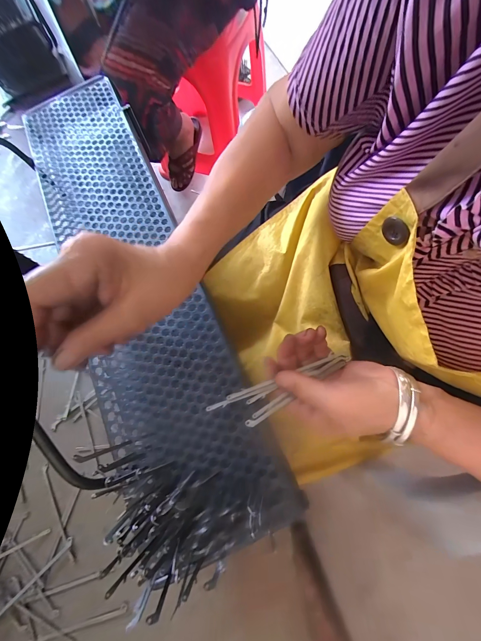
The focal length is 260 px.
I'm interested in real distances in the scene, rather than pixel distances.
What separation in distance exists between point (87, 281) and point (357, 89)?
22.9cm

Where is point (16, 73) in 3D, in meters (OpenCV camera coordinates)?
(-0.382, -0.423, 0.437)

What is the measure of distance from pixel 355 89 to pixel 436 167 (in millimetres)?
86

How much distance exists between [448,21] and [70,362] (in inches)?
11.07

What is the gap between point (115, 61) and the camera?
1.456 ft

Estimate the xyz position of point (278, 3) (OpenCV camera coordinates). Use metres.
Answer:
(0.080, -0.672, 0.542)

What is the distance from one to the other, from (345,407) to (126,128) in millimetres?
420

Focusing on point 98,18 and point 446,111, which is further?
point 98,18

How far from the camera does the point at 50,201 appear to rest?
0.320 m

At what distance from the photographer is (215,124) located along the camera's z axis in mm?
867

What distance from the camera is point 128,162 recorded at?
326 mm

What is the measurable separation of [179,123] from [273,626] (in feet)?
3.049

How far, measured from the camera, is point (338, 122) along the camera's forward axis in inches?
8.37

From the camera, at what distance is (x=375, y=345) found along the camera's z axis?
0.288 m

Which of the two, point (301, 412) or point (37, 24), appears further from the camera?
point (37, 24)

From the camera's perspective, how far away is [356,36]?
6.53 inches

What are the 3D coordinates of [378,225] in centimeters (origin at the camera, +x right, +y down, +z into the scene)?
(11.9, -8.2, 22.1)

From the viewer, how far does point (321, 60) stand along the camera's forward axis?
0.189 m

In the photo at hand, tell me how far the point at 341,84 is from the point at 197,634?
52.6cm

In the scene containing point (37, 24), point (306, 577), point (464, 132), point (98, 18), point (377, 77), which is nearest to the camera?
point (464, 132)

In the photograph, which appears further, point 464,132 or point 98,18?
point 98,18

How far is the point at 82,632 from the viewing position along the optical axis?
0.891 feet

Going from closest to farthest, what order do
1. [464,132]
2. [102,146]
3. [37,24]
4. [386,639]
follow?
[464,132] < [102,146] < [37,24] < [386,639]
